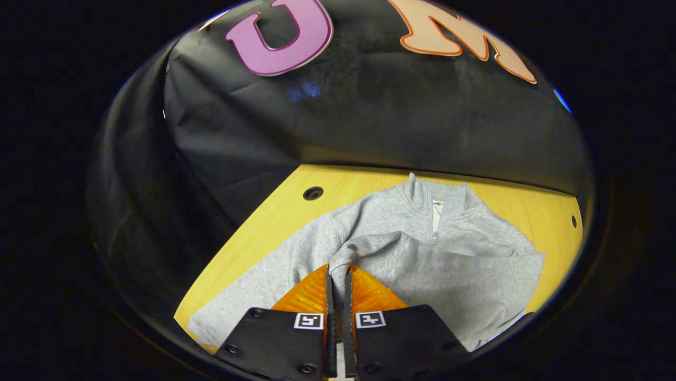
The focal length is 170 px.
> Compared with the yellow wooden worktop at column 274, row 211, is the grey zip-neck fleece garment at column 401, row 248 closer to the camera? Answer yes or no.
yes
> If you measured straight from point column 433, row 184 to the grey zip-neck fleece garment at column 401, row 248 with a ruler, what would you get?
10.1 inches
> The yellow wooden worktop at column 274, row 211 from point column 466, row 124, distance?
20.3 inches
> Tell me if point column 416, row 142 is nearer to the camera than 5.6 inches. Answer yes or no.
no
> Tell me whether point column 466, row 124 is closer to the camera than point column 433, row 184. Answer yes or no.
yes
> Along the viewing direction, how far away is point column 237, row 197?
24.4 inches
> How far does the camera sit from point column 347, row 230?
11.8 inches
